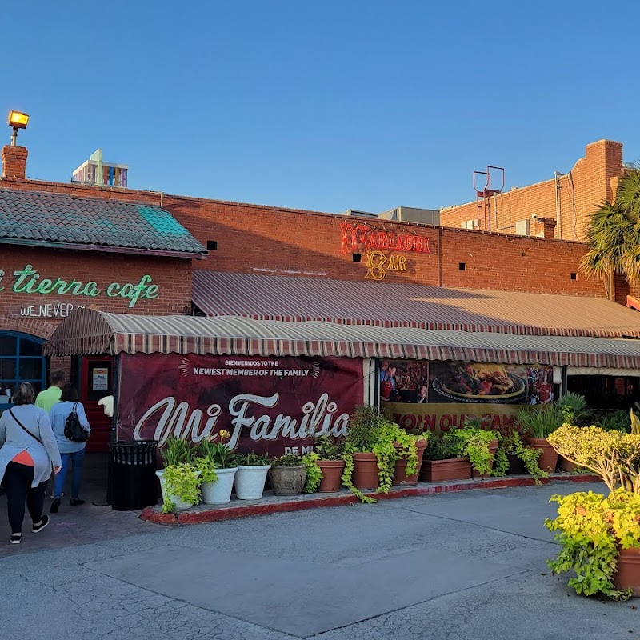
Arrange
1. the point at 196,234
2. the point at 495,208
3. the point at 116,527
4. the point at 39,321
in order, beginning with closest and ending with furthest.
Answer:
the point at 116,527, the point at 39,321, the point at 196,234, the point at 495,208

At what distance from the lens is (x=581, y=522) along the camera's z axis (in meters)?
6.49

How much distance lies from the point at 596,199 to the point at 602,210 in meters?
6.09

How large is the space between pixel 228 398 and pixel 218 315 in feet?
14.7

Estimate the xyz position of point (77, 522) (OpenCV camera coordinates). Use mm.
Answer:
(-3169, 2637, 9875)

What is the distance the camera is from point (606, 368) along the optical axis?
55.5 ft

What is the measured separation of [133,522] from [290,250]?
39.4ft

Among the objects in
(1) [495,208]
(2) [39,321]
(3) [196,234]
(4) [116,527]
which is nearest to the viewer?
(4) [116,527]

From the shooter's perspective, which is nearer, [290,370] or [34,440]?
[34,440]

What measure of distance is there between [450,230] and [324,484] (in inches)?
542

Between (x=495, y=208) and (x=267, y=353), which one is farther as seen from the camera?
(x=495, y=208)

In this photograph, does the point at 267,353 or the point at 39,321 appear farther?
the point at 39,321

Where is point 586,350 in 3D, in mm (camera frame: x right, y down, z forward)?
(5856, 660, 16656)

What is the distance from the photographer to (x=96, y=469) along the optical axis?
1512 centimetres

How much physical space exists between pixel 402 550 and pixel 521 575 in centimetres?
147

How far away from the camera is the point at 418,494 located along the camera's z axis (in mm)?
12250

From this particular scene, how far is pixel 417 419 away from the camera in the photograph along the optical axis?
14516 millimetres

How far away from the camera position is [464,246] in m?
23.9

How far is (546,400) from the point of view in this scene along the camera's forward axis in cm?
1630

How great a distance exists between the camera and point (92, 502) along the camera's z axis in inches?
443

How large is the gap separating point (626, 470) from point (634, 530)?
253 centimetres

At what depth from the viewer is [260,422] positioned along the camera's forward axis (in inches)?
485

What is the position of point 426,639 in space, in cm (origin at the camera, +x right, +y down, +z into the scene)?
(77, 232, 548)
